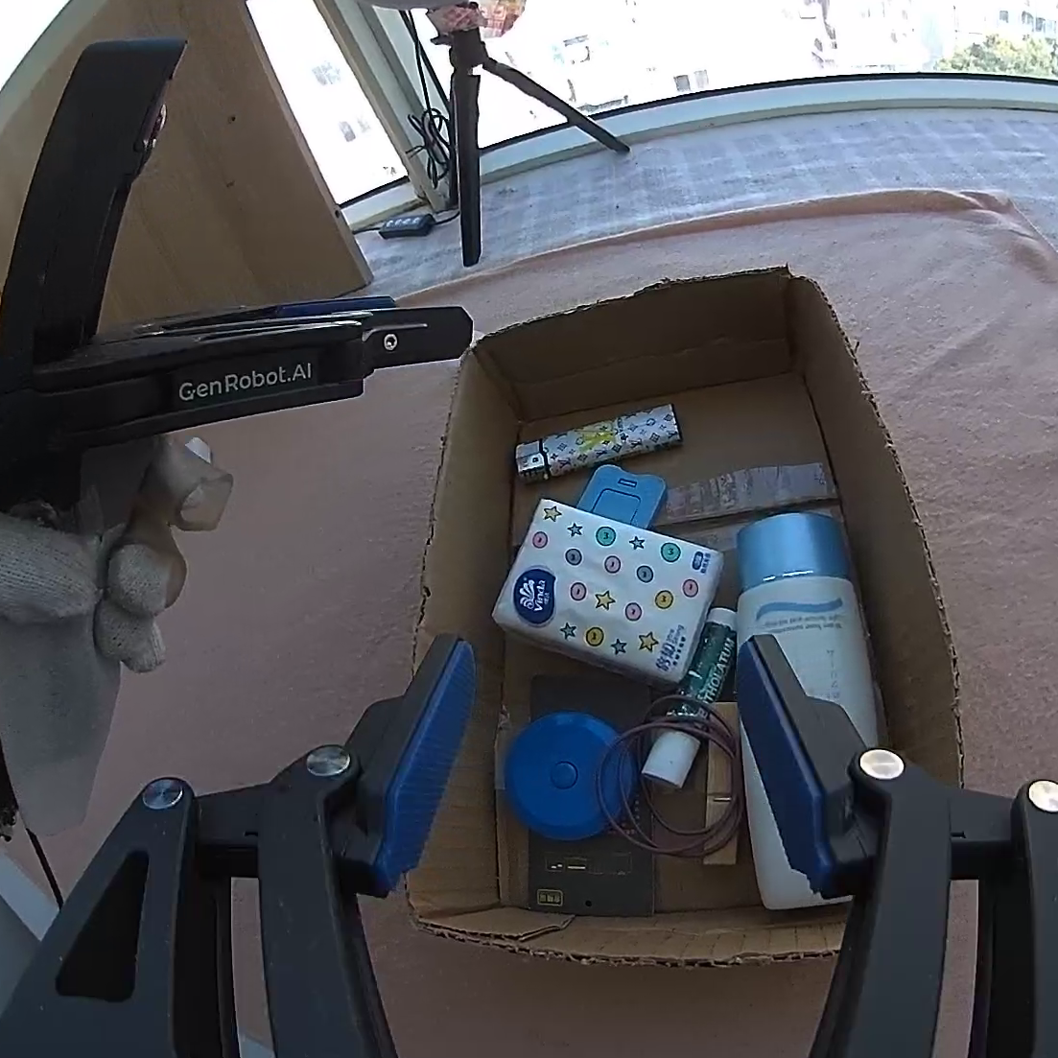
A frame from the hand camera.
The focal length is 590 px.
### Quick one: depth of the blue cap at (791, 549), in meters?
About 0.212 meters.

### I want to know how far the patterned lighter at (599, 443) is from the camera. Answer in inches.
Maybe 11.1 inches.

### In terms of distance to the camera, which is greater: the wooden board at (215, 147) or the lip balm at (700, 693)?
The wooden board, it's more distant.

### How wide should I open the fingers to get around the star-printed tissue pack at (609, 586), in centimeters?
It's about 7.4 centimeters across.

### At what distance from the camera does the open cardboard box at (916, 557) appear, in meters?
The camera is 0.169 meters from the open cardboard box at (916, 557).

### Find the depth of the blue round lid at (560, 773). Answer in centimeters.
Around 19.9 centimeters.

